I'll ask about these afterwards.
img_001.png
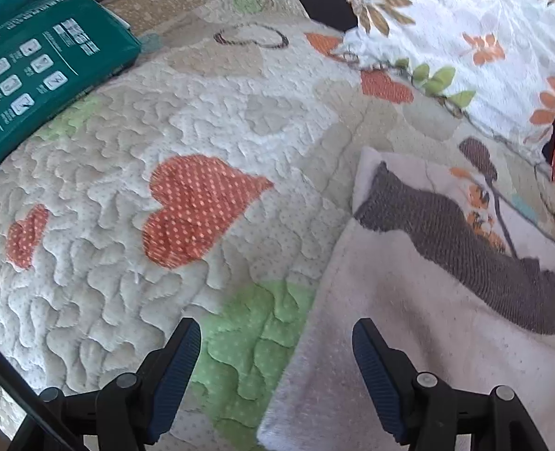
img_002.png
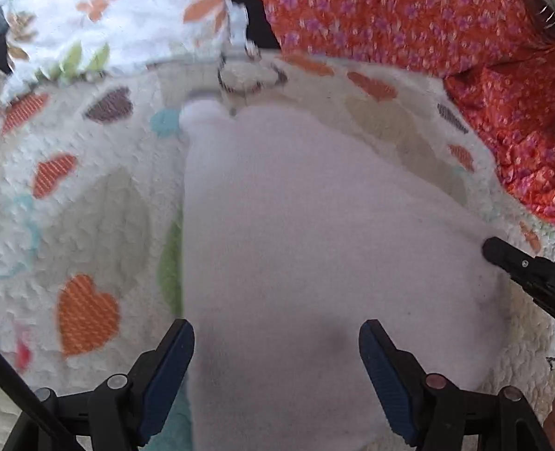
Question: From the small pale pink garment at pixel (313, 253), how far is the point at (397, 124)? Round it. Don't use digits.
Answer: Eleven inches.

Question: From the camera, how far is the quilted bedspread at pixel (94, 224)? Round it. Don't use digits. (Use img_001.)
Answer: Six inches.

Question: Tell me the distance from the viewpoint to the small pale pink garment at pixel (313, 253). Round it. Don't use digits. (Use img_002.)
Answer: Seven inches.

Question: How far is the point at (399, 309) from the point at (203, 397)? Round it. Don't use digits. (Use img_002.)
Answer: Five inches.

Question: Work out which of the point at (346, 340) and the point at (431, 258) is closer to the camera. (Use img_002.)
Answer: The point at (346, 340).

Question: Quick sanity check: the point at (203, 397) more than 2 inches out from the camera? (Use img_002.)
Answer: Yes.

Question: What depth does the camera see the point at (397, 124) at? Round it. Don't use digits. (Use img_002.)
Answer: Fourteen inches.

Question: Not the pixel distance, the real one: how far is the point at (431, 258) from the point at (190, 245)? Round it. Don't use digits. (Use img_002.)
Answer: Seven inches.

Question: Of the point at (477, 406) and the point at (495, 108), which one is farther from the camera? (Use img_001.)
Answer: The point at (495, 108).

